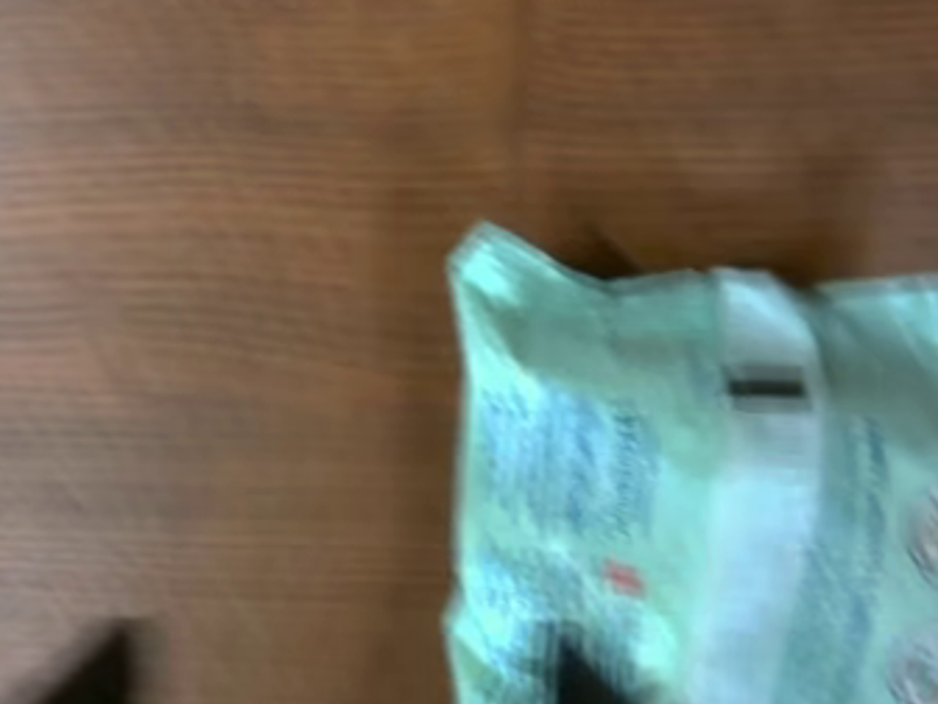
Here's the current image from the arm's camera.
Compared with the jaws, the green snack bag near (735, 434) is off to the right.
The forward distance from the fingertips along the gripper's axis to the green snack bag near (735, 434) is 4 cm.
